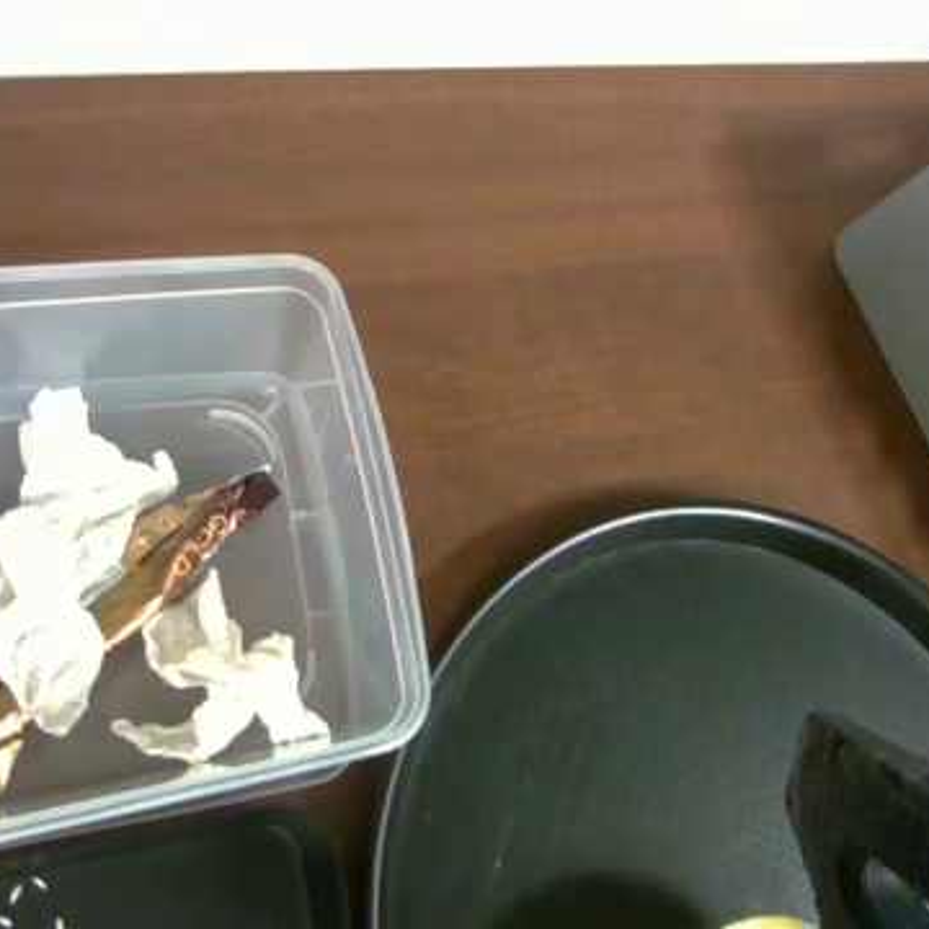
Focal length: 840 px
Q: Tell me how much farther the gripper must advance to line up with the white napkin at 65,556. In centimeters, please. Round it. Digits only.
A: 21
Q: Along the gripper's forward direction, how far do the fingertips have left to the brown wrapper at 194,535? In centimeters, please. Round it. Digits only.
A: 23
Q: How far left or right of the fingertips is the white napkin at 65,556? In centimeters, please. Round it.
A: left 13
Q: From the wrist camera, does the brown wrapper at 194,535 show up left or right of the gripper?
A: left
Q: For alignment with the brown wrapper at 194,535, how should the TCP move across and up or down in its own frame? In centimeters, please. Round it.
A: left 8 and down 11
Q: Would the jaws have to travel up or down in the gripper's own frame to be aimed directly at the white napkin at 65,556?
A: down
